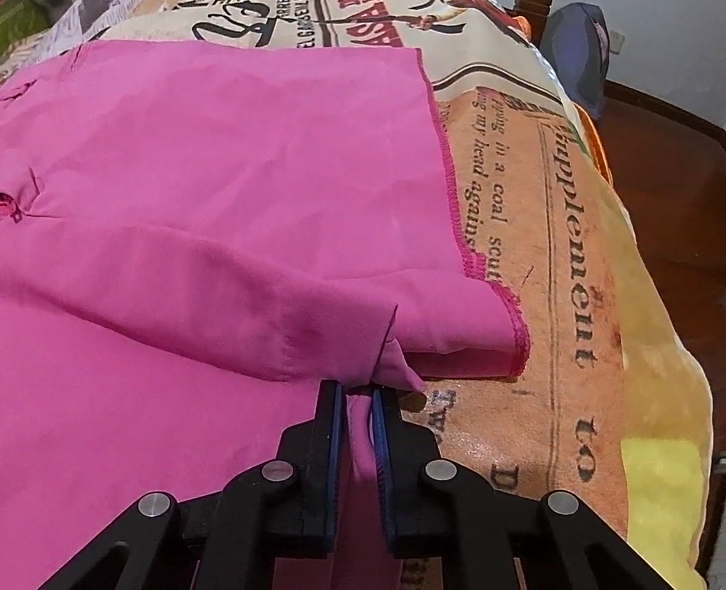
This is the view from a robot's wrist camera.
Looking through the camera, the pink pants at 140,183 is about 5.3 in away.
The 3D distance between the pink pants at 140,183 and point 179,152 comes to 0.9 in.
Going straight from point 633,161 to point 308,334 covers 54.6 in.
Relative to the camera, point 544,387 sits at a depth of 4.7 in.
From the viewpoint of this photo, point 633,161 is 40.7 in away.
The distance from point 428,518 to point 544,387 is 2.9 in.
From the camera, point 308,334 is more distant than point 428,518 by 1.3 in.
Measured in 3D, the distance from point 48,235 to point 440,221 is 5.8 in.
